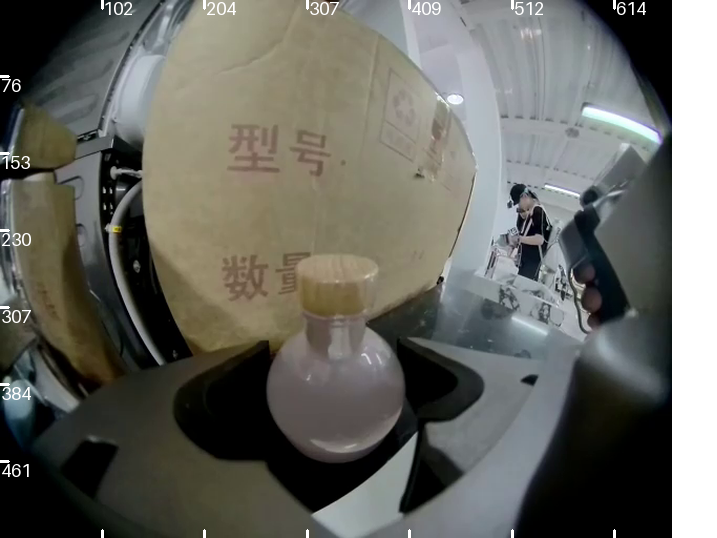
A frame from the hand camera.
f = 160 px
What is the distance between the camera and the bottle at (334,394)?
6.5 centimeters

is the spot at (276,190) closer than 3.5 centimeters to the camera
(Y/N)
N

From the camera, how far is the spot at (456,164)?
17.7 centimeters

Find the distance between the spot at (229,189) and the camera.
6.6 centimeters

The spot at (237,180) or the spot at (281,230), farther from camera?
the spot at (281,230)

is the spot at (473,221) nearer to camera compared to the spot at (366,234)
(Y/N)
N

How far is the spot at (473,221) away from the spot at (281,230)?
131.9 centimeters

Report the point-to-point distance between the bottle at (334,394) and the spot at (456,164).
30.1 centimeters

